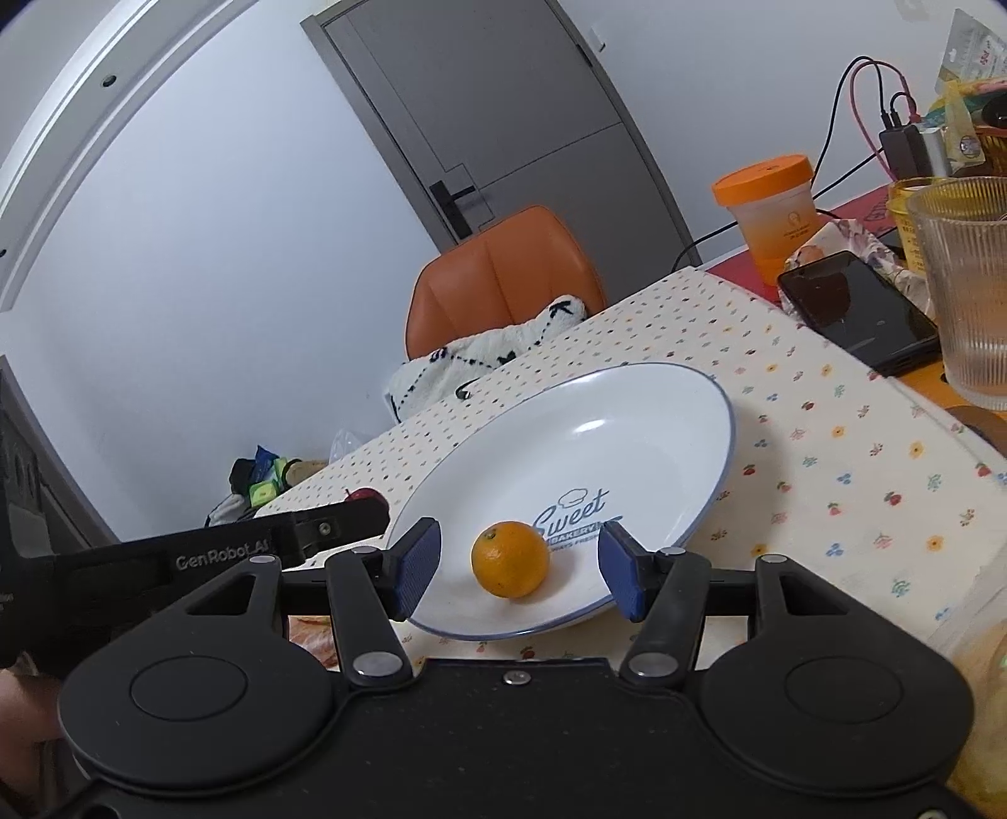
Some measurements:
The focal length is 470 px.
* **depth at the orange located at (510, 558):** 21.2 cm
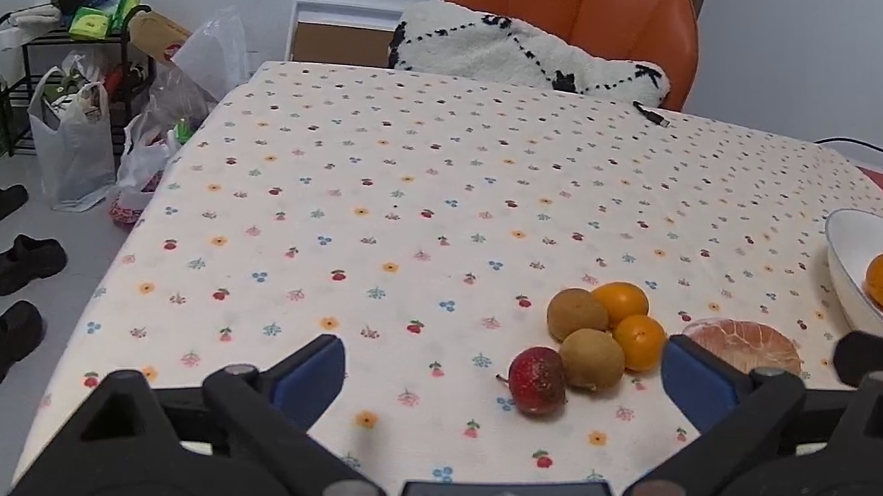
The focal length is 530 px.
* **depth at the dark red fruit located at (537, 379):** 18.9 cm
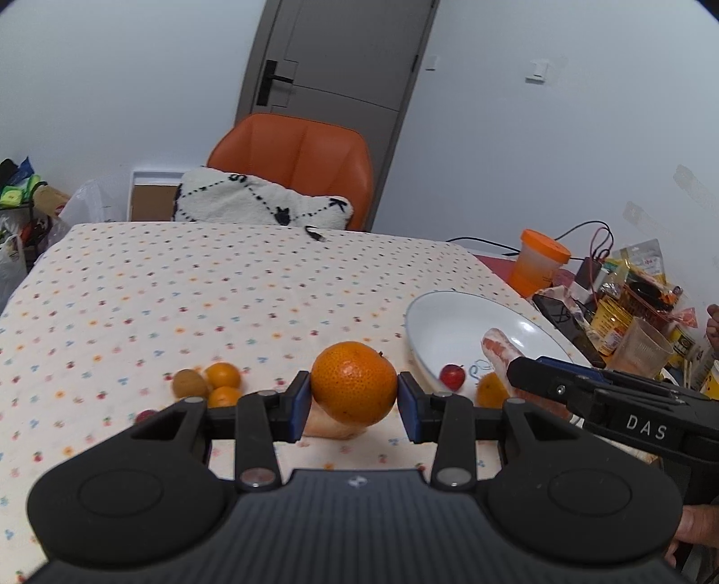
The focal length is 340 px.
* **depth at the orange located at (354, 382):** 13.5 cm
